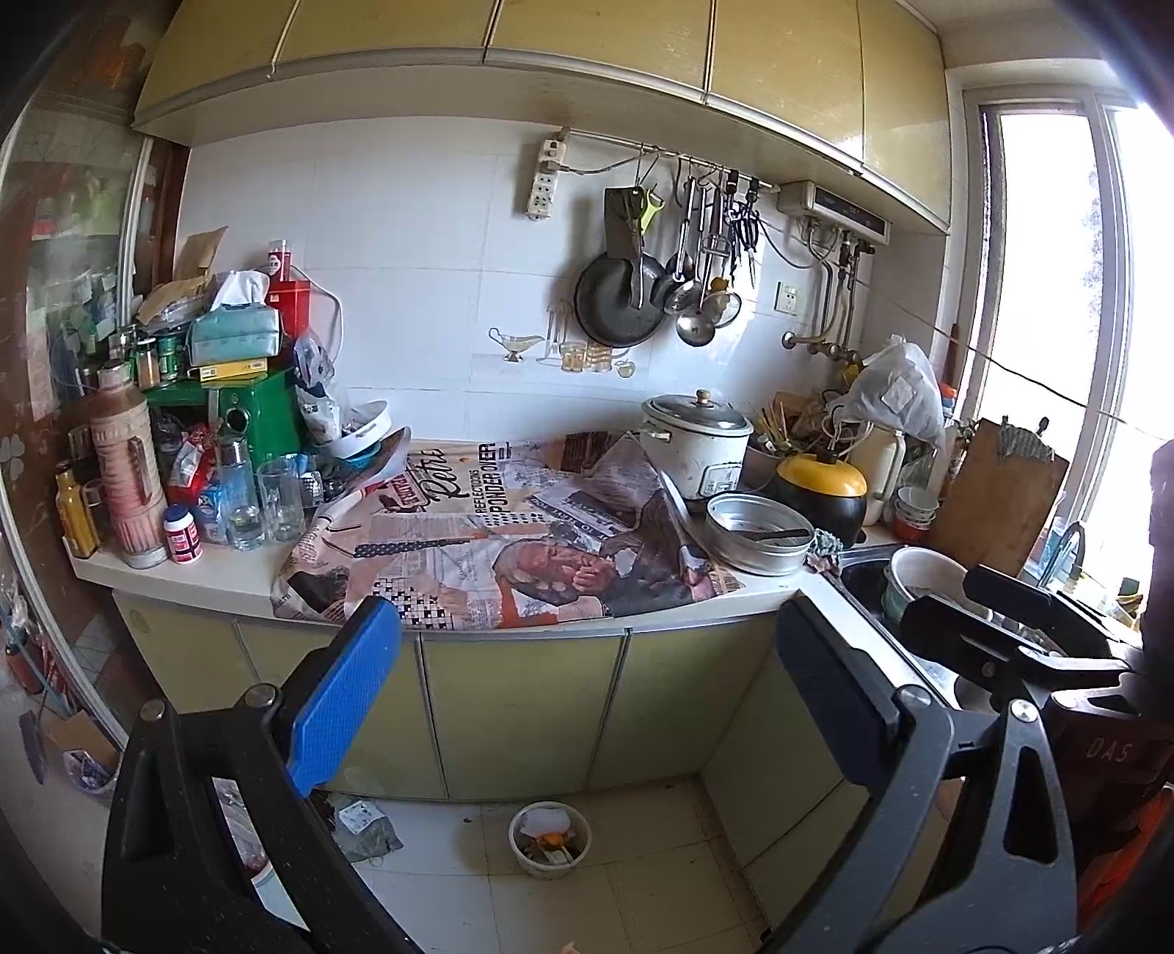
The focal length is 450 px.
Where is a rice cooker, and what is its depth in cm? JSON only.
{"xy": [694, 439], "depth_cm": 90.0}
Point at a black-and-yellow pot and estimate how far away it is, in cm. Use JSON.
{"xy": [821, 483], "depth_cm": 89.7}
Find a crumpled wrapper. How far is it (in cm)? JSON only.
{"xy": [364, 829], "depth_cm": 74.4}
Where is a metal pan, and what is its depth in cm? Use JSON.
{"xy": [759, 523], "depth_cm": 94.2}
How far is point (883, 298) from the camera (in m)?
1.112
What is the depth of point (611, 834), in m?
0.876
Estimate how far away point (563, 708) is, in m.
0.775
